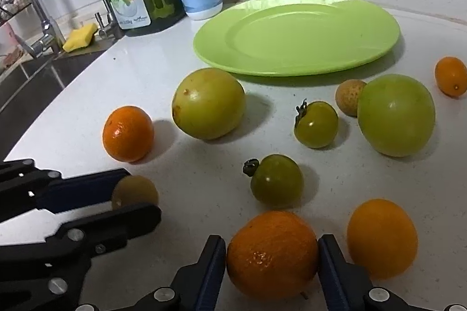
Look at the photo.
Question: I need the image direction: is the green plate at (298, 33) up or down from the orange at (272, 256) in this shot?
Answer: Up.

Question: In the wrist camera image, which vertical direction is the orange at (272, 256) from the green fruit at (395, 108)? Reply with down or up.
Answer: Down.

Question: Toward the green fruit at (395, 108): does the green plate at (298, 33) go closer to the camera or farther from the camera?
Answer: Closer.

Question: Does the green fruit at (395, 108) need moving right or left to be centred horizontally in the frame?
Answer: Left.

